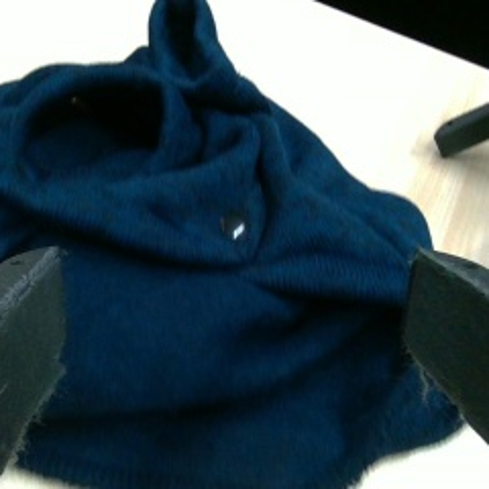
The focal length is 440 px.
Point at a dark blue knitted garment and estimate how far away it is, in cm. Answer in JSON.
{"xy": [192, 276], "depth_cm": 14.9}
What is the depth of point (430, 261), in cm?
8.5
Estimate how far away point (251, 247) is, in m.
0.161
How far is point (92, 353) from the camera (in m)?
0.134
